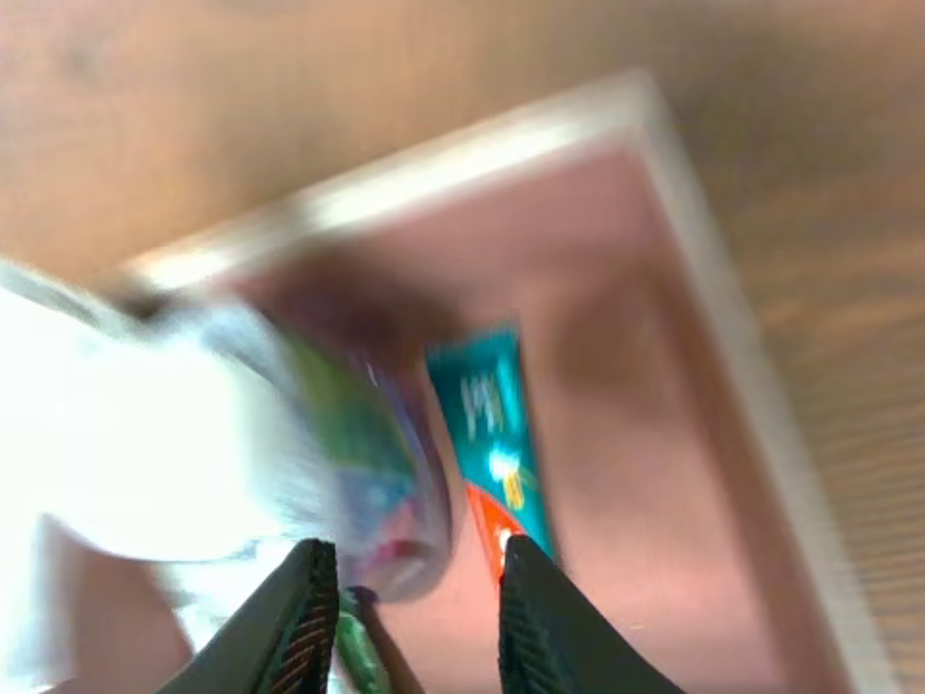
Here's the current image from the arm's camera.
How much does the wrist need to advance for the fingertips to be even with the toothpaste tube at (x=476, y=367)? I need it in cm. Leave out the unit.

13.3

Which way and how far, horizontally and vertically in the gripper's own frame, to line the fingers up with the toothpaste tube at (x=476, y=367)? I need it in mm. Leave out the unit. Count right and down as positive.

(28, 35)

